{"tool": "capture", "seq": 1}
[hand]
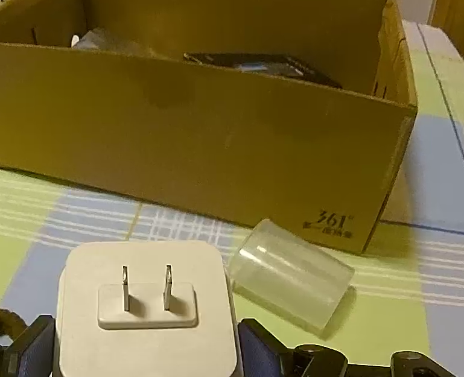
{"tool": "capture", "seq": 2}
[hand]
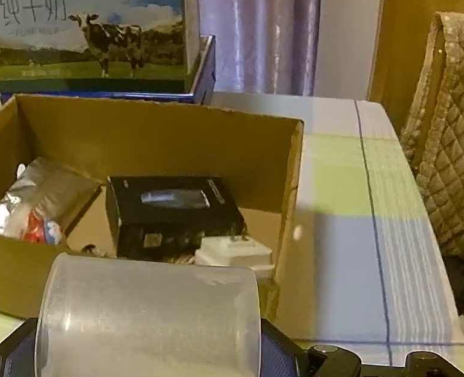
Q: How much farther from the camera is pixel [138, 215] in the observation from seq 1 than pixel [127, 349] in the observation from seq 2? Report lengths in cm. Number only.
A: 22.7
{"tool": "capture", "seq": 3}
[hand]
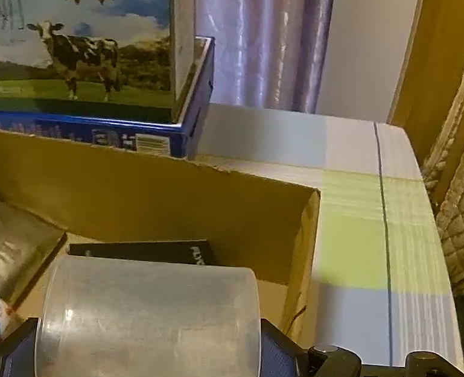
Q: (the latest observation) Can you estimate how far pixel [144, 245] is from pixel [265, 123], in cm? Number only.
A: 29.7
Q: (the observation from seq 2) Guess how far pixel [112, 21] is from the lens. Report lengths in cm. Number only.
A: 49.1
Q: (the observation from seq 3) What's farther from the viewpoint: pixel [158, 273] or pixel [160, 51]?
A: pixel [160, 51]
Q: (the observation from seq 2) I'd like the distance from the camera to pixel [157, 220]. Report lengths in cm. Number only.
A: 41.0
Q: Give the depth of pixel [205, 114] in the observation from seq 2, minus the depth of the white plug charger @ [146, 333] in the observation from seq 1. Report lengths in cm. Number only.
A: 33.8
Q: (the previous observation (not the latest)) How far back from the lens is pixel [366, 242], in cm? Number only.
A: 49.1
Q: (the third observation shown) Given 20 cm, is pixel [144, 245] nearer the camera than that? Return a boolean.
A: false
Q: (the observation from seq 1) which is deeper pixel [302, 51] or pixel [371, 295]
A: pixel [302, 51]
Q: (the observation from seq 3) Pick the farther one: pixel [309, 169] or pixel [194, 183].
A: pixel [309, 169]
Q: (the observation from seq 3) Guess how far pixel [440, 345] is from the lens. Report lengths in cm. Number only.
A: 38.2
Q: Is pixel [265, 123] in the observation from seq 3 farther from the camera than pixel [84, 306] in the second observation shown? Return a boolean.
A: true
